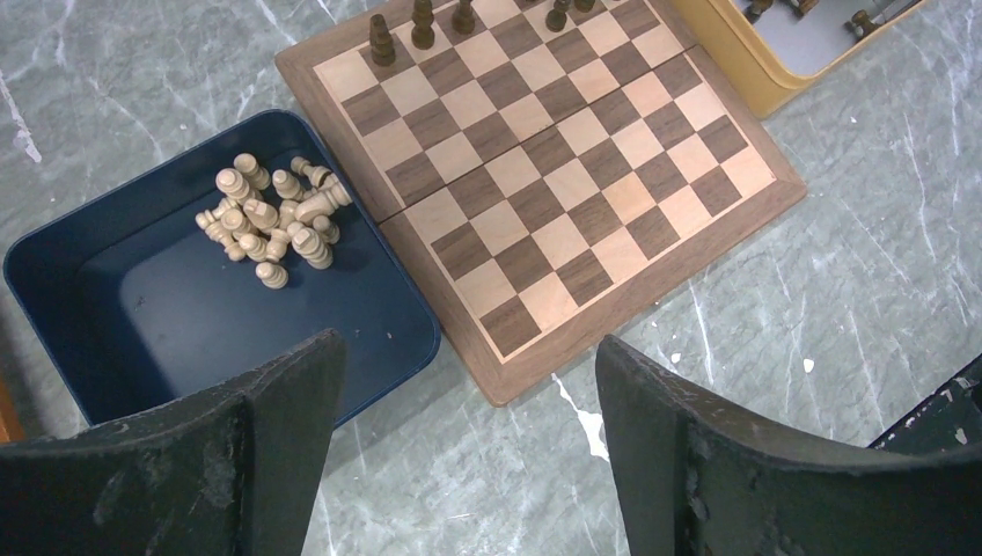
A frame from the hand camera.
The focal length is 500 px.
[request] Is the dark blue tray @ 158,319 found on the right side of the jaws from the camera's view?
[reply] Nope.
[request] The dark pawn @ 461,22 - right of the hand or not?
[reply] Nope.
[request] From the wrist camera view, is the board @ 564,165 on the gripper's left side?
[reply] Nope.
[request] How far must I push the gripper forward so the fingertips line up with the board @ 564,165? Report lengths in centimetres.
[reply] 20.8
[request] How far does the hand need to go straight ahead to be even with the dark pawn @ 461,22? Report lengths in centimetres.
[reply] 29.0
[request] From this vantage point, how far off is the dark blue tray? Report lengths in centimetres.
[reply] 32.8
